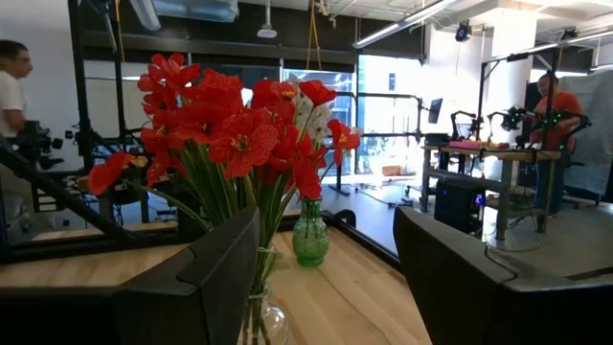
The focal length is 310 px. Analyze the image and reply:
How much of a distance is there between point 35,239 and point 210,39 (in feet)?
14.31

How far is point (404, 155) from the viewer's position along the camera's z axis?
4967 millimetres

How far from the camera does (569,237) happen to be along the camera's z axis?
3036mm

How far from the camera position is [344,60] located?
5.01 metres

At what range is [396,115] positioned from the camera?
5.05m

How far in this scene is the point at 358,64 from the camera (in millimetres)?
5014

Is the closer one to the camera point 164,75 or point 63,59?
point 164,75

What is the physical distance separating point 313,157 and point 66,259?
62.2 cm

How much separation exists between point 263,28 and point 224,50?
0.67 meters

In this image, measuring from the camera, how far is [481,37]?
4.62 metres

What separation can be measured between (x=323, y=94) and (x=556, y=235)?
3.88 meters

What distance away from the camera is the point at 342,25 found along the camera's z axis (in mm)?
4963

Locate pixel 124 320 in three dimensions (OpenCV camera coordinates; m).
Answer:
(-0.020, 0.017, 0.034)

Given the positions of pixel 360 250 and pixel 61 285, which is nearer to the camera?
pixel 61 285

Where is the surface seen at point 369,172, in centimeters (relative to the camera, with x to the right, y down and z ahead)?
(102.8, 4.4, 499.6)

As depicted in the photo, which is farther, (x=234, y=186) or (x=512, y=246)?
(x=512, y=246)

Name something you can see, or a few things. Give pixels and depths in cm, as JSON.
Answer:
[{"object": "person", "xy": [554, 96], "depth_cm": 329.2}]

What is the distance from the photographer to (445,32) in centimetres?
477.4
